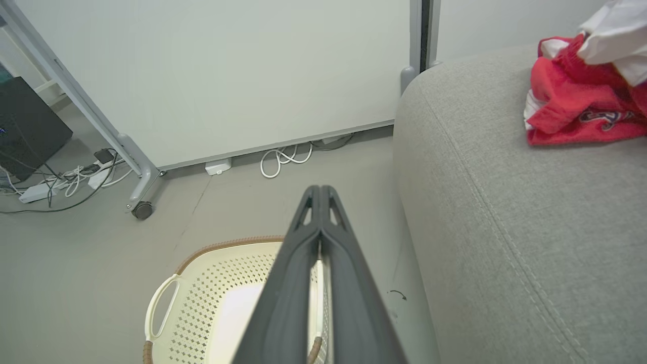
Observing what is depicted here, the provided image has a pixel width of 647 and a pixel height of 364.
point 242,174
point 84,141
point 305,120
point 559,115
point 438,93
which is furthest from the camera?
point 84,141

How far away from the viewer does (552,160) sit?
217mm

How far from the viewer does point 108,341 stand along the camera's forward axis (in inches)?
22.21

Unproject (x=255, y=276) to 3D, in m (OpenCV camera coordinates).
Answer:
(-0.150, 0.218, 0.555)

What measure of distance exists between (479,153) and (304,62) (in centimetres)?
56.4

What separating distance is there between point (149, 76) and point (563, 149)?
0.91 m

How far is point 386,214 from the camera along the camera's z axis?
654mm

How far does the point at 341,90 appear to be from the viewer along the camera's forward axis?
746 mm

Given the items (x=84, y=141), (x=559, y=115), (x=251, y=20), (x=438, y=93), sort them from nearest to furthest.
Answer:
(x=559, y=115), (x=438, y=93), (x=251, y=20), (x=84, y=141)

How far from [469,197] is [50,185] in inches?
70.29

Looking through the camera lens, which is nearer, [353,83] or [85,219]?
[353,83]

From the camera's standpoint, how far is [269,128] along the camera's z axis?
0.83 meters

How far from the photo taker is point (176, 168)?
3.153 feet

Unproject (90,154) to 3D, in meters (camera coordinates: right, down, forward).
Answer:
(-1.345, -0.147, 1.390)

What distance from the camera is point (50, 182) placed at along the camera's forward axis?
1.21m

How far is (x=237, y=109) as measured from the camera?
30.76 inches

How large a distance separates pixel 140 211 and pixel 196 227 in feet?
0.80

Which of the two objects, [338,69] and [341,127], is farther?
[341,127]

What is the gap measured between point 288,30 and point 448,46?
1.423ft

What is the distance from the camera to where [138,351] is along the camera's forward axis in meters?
0.53

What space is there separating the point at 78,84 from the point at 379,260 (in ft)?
3.28

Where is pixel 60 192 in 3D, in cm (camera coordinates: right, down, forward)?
(-125.7, 5.9, 113.2)

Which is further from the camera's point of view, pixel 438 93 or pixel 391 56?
pixel 391 56
